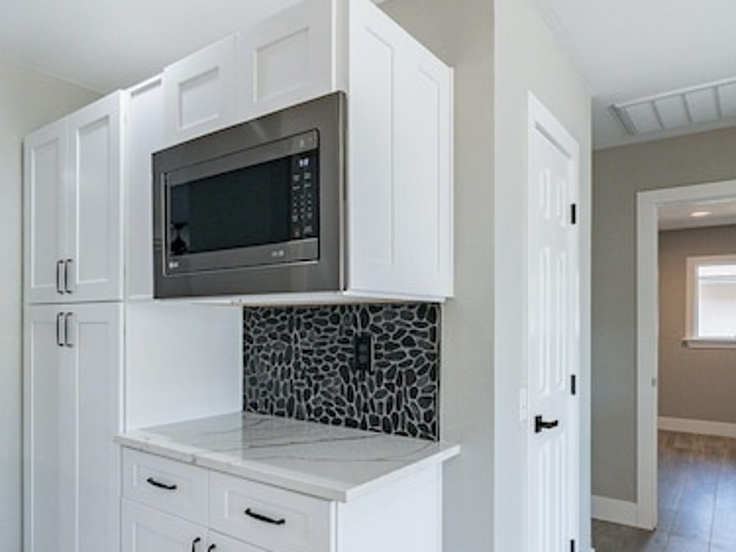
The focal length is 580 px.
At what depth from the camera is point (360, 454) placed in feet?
5.82

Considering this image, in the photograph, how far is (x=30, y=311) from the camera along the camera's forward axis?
7.98 ft

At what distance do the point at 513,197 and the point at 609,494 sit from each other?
2.74 m

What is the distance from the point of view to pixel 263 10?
2.31 m

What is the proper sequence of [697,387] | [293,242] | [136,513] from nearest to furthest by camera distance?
[293,242]
[136,513]
[697,387]

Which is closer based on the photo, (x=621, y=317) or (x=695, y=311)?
(x=621, y=317)

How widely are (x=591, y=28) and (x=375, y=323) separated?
4.93ft

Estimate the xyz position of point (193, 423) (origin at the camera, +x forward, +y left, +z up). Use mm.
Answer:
(2215, 709, -597)

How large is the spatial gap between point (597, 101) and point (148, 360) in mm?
2738

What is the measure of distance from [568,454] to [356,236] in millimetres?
1841

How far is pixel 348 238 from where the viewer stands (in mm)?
1501

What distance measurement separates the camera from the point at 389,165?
5.58ft

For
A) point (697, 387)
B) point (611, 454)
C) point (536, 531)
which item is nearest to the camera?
point (536, 531)

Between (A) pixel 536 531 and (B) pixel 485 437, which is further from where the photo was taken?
(A) pixel 536 531

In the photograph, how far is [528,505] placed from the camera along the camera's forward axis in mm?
2234

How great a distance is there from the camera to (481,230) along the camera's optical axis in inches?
78.3

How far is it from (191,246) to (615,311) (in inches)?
124

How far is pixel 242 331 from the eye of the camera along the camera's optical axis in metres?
2.52

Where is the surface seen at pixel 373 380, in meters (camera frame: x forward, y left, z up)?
(2.16, -0.01, -0.39)

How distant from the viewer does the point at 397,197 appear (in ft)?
5.70

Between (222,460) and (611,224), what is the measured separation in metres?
3.32

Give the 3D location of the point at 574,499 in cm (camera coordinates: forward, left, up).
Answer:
(286, -96, -108)
